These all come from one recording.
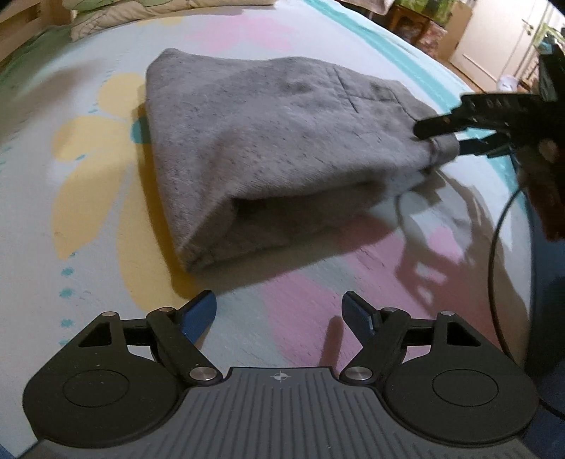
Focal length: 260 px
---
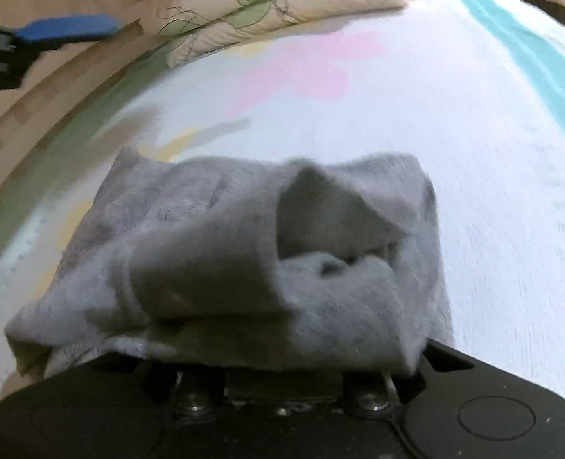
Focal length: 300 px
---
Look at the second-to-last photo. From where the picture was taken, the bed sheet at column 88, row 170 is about 19 cm away.
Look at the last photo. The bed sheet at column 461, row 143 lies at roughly 22 cm from the camera.
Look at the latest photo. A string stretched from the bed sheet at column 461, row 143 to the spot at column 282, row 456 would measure 25 cm.
